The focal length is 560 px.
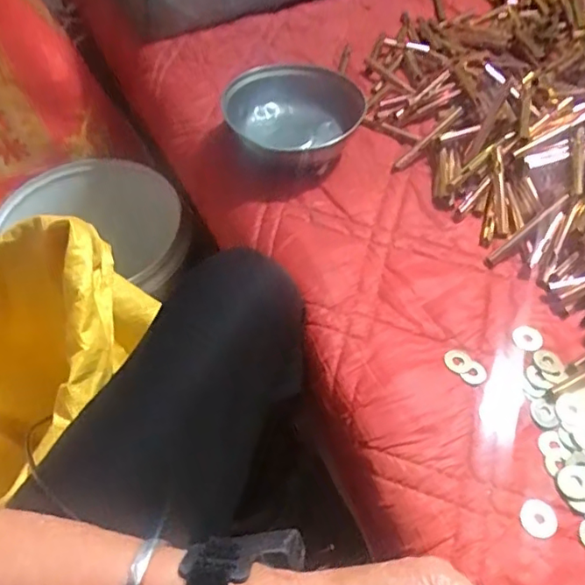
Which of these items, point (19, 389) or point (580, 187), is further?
point (19, 389)

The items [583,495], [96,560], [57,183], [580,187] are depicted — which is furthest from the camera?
[57,183]

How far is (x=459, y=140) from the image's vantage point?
572 mm

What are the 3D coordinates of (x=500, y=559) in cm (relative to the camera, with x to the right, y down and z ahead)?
(13.2, 16.9, 35.5)

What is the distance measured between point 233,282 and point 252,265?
0.066 feet

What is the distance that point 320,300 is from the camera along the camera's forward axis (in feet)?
1.54

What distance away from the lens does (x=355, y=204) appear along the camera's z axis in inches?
21.27

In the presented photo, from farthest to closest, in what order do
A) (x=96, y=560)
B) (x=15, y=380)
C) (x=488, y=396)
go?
(x=15, y=380), (x=488, y=396), (x=96, y=560)

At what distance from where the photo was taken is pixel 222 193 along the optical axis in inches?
21.41

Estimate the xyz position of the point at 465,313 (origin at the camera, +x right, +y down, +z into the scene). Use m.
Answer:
(0.146, 0.017, 0.472)

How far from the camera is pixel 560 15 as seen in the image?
2.391ft

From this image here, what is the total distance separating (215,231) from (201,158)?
8.8 centimetres

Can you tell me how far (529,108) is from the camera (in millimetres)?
562

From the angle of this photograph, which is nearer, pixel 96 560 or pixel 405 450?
pixel 96 560

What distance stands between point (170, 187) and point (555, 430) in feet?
2.03

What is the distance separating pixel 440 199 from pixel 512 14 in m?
0.38

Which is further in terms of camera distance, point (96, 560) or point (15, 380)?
point (15, 380)

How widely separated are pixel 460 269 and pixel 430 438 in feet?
0.56

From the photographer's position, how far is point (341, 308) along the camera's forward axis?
46.7 centimetres

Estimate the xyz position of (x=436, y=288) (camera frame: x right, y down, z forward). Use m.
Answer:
(0.126, -0.003, 0.488)

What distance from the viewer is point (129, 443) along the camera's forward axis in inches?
16.87

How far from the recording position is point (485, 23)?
73.5cm

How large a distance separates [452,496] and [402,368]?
0.10 metres
